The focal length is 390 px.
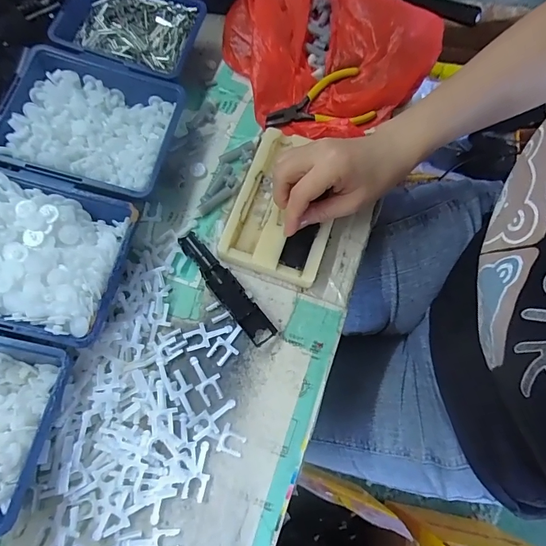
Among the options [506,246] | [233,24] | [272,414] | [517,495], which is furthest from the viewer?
[233,24]

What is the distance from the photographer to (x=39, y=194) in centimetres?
30.6

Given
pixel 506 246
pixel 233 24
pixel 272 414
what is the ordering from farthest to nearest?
pixel 233 24 → pixel 272 414 → pixel 506 246

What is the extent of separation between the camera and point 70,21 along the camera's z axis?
1.230ft

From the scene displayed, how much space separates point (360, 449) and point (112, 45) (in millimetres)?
488

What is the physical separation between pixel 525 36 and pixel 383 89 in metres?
0.121

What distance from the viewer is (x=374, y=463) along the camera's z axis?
1.399 ft

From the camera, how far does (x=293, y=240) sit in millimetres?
343

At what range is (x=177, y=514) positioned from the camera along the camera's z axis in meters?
0.285

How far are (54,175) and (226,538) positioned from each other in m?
0.315

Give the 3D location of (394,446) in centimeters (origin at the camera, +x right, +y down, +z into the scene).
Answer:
(12.8, 18.4, 40.7)

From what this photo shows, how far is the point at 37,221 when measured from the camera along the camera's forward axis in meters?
0.301

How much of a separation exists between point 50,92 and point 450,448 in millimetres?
510

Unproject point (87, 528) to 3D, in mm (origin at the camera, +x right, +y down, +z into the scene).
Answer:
(-137, 189, 277)

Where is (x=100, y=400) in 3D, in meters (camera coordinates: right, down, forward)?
(-0.131, 0.098, 0.289)

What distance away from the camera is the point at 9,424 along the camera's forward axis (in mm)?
270

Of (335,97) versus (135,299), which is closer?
(135,299)

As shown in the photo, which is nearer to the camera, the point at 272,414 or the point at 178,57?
the point at 272,414

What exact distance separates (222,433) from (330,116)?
0.324m

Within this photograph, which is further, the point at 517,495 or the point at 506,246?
the point at 517,495

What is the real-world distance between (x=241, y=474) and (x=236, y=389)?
0.209ft

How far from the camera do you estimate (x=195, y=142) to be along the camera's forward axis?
390 millimetres

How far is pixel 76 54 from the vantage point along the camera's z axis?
351mm
